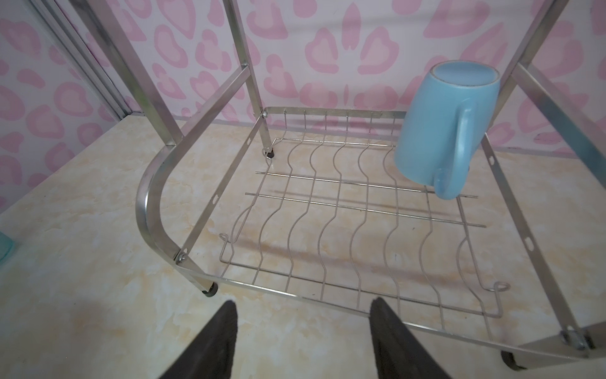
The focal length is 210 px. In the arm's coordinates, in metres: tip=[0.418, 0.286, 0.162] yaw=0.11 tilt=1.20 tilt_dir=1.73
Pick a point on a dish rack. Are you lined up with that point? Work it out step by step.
Dish rack: at (147, 203)
Going straight down, the gripper lands at: (316, 355)
Offset right in the image ~ -0.118 m
Offset up in the image ~ 0.076 m
Image right, in the arm's axes = (cos(yaw), sin(yaw)) = (cos(0.11), sin(0.11)) = (0.994, 0.110)
Image up, in the arm's axes = (-sin(yaw), cos(yaw)) = (-0.110, 0.994)
Move = offset right * image right + offset up * image up = -0.118 * (0.994, 0.110) + 0.076 * (-0.110, 0.994) = (-0.126, 0.063) m
Target = tip + move = (0.418, 0.286) + (-0.126, 0.063) = (0.292, 0.349) m
Distance to move = sqrt((-0.126)**2 + 0.063**2) = 0.141 m
Lined up (within 0.02 m)? 0.141 >= 0.02, so no
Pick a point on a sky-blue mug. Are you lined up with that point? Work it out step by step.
Sky-blue mug: at (439, 125)
Going straight down, the gripper lands at: (316, 355)
Offset right in the image ~ 0.136 m
Offset up in the image ~ 0.157 m
Image right, in the arm's axes = (cos(yaw), sin(yaw)) = (cos(0.11), sin(0.11)) = (0.994, 0.110)
Image up, in the arm's axes = (-sin(yaw), cos(yaw)) = (-0.110, 0.994)
Move = offset right * image right + offset up * image up = 0.136 * (0.994, 0.110) + 0.157 * (-0.110, 0.994) = (0.118, 0.171) m
Target = tip + move = (0.418, 0.286) + (0.118, 0.171) = (0.536, 0.457) m
Distance to move = sqrt(0.118**2 + 0.171**2) = 0.208 m
Lined up (within 0.02 m)? 0.208 >= 0.02, so no
